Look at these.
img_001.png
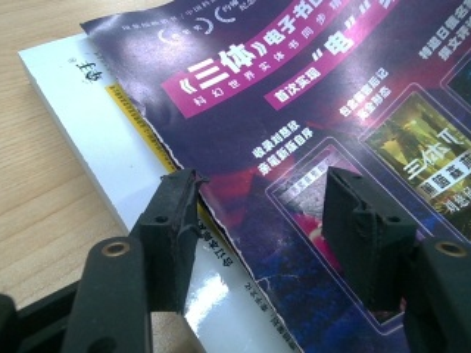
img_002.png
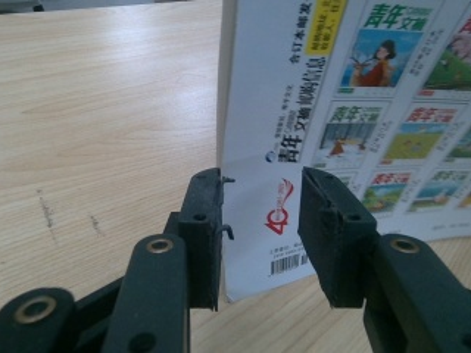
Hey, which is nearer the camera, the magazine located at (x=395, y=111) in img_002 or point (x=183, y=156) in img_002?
The magazine located at (x=395, y=111) in img_002
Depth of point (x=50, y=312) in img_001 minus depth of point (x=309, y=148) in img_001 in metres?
About -0.076m
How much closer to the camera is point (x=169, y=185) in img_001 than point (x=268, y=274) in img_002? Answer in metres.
0.071m
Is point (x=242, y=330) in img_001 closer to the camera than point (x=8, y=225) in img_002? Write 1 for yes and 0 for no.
1
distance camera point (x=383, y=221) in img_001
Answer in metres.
About 0.072m
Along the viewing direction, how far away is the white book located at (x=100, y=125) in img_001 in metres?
About 0.137m
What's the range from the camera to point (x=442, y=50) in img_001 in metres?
About 0.158m
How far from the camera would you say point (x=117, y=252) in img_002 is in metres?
About 0.164m
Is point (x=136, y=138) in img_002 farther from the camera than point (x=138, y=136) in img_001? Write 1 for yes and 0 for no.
1
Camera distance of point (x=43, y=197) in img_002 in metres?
About 0.178m
